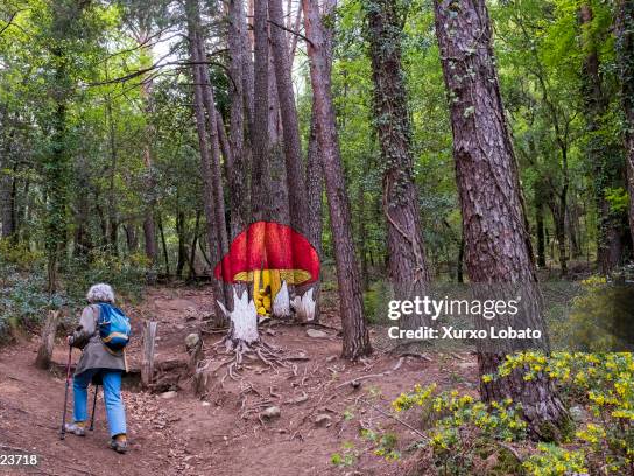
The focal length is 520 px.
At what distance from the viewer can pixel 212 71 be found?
17157 millimetres

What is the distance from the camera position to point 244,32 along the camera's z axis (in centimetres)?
1138

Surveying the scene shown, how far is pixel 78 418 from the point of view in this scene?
6010mm

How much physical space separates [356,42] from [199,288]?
1730 centimetres

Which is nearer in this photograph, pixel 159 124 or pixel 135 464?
pixel 135 464

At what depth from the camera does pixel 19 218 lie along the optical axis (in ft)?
68.2

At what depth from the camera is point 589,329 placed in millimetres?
5827

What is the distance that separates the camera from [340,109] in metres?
20.2

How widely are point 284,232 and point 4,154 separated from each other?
8170mm

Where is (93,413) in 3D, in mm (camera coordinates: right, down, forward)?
(-2723, 2139, 6292)

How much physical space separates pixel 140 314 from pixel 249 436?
10.0 m

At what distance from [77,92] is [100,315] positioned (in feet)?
28.7

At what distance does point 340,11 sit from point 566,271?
15.9 meters

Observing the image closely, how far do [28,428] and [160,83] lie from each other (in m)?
13.4

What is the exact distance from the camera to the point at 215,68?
1710 centimetres

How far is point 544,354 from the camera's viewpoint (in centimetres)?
432

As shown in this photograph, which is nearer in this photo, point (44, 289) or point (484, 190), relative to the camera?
point (484, 190)

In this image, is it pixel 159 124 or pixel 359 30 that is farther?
pixel 159 124

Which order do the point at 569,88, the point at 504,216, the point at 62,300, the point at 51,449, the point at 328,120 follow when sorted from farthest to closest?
the point at 569,88, the point at 62,300, the point at 328,120, the point at 51,449, the point at 504,216

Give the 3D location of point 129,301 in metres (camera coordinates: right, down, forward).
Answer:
(-5.95, 2.02, 16.42)

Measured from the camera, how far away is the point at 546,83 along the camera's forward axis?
21.8 m

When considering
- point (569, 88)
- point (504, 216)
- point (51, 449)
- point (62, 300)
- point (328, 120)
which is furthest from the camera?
point (569, 88)

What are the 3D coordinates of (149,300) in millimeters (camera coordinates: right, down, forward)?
(-5804, 2162, 17923)
